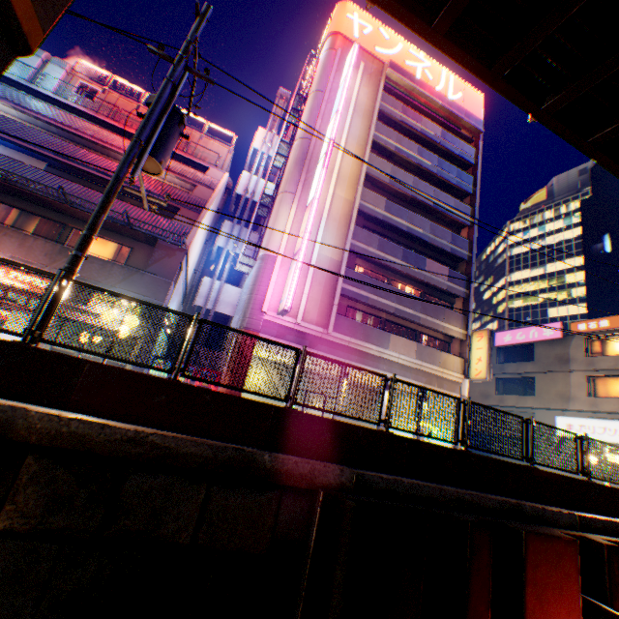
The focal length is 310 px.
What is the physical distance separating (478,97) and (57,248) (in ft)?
117

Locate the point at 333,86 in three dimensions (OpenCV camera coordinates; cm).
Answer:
(173, -1632, 2266)

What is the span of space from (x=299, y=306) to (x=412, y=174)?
1618cm

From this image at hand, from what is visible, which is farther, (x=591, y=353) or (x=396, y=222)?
(x=591, y=353)

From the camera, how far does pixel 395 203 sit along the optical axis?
2219cm

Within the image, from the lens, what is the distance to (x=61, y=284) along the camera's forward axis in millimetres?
5324

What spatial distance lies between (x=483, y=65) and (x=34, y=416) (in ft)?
35.9

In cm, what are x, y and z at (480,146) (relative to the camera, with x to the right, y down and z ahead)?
(1501, -1433, 2722)

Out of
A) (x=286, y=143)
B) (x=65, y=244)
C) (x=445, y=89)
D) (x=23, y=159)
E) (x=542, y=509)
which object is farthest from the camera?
(x=445, y=89)

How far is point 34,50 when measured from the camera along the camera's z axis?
4.30 m

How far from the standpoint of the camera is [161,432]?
4.59 meters

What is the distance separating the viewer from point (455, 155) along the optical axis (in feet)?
85.6

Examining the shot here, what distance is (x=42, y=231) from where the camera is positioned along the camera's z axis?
47.9ft

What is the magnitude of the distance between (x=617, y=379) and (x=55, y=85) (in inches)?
1729

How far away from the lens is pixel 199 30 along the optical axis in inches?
299

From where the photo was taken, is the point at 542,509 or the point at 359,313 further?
the point at 359,313

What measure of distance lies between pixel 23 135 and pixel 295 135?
50.6 feet

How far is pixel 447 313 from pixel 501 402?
13.5 meters

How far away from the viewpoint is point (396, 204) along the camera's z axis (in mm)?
22094

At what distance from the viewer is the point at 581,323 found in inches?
961

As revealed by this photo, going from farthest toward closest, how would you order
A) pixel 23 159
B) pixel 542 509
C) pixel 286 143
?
pixel 286 143, pixel 23 159, pixel 542 509

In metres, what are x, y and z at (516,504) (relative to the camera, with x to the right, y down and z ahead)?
(4.47, 4.20, 6.66)

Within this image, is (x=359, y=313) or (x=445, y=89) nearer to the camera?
(x=359, y=313)
